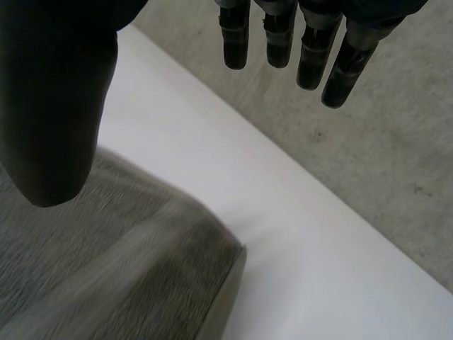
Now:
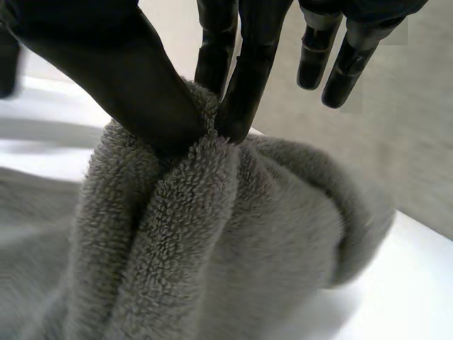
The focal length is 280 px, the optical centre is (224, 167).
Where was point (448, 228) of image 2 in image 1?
[300, 154]
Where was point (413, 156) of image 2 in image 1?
[285, 83]
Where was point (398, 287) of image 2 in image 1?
[205, 190]
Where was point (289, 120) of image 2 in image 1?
[185, 33]
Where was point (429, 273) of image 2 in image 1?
[252, 184]
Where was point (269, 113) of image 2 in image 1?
[167, 24]
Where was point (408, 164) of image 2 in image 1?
[280, 90]
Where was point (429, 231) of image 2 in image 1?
[283, 156]
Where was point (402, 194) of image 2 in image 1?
[271, 120]
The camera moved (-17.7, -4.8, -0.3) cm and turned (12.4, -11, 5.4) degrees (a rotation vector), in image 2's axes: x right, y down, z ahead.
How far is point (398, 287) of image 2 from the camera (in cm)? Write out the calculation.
Match in image 1: (205, 190)
Lens distortion: small
Corrected for the turn = (205, 190) rotated by (-12.4, 11, -5.4) degrees = (265, 253)
Disparity in x = 265 − 398 = -133 px
Pixels from centre = 265 − 224 = 41 px
Depth = (focal length × move right − pixels from centre × move ahead) / disparity = (280 × (-17.7) − 41 × (-0.3)) / (-133) = (-4956 − (-12.3)) / (-133) = -4943.7 / (-133) = 37.2 cm
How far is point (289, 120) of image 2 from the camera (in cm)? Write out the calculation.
Match in image 1: (185, 33)
Lens distortion: small
Corrected for the turn = (185, 33) rotated by (-12.4, 11, -5.4) degrees = (231, 104)
Disparity in x = 231 − 289 = -58 px
Pixels from centre = 231 − 224 = 7 px
Depth = (focal length × move right − pixels from centre × move ahead) / disparity = (280 × (-17.7) − 7 × (-0.3)) / (-58) = (-4956 − (-2.1)) / (-58) = -4953.9 / (-58) = 85.4 cm
